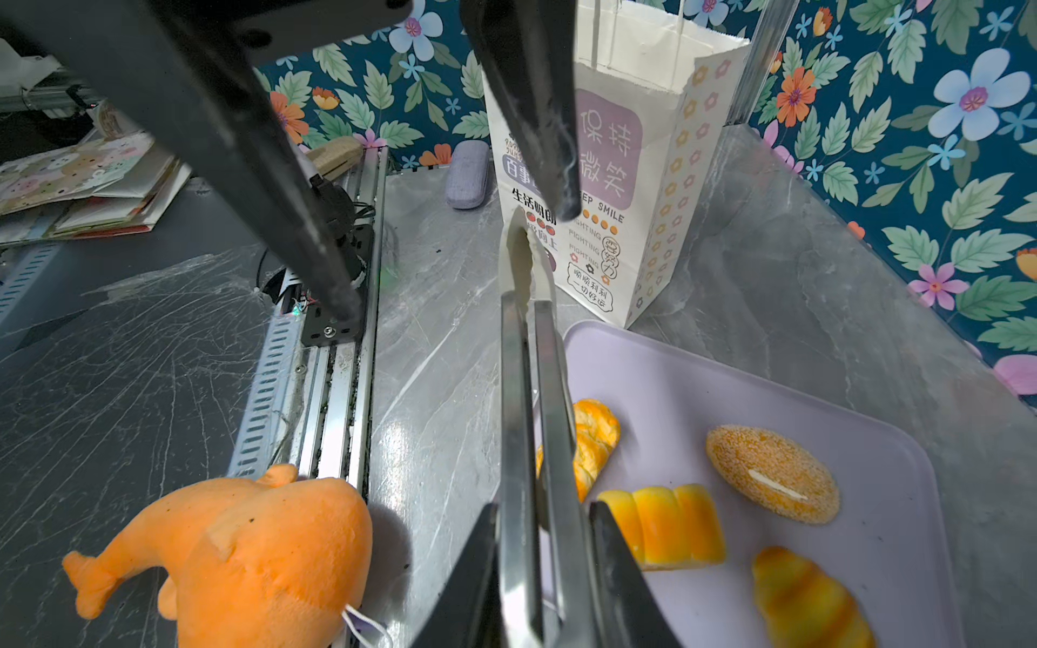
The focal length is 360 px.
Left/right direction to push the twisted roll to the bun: right.
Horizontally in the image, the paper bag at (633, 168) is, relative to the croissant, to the left.
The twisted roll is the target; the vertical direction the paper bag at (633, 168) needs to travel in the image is down.
